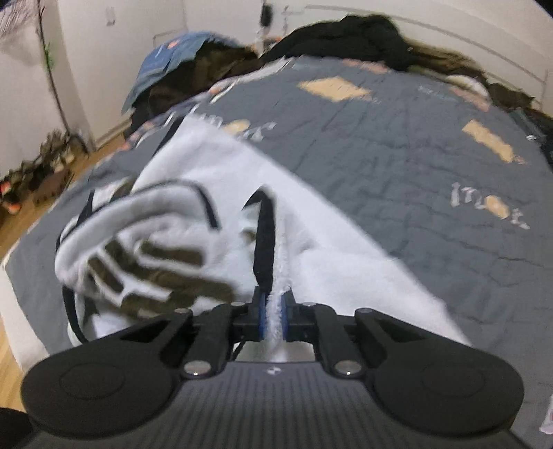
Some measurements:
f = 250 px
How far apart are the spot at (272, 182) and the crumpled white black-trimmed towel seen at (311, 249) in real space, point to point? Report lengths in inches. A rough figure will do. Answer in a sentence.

The actual distance between the spot at (272, 182) and the crumpled white black-trimmed towel seen at (311, 249) is close to 6 inches.

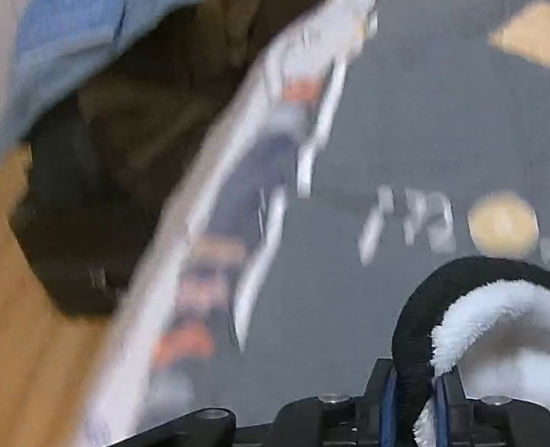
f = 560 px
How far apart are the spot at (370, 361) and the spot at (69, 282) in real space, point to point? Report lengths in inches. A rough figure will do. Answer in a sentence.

The actual distance between the spot at (370, 361) and the spot at (69, 282) is close to 31 inches.

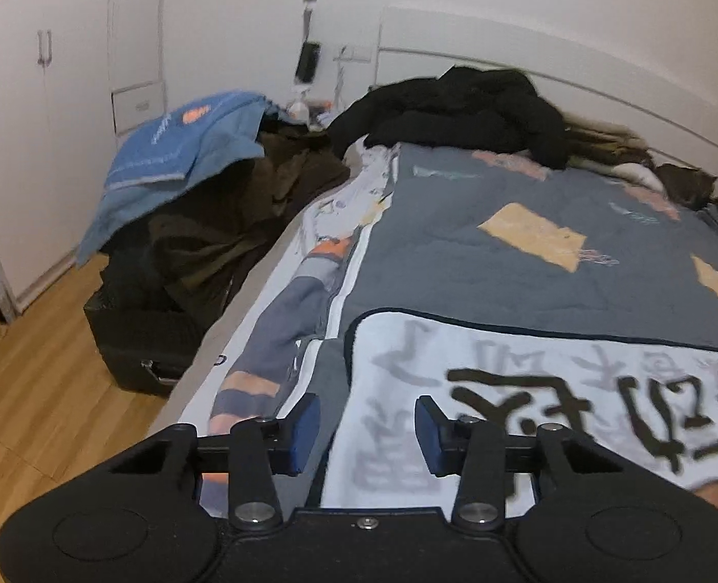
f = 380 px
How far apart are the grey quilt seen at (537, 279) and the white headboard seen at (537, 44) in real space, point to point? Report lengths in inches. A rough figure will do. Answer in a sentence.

The actual distance between the grey quilt seen at (537, 279) and the white headboard seen at (537, 44) is close to 50 inches.

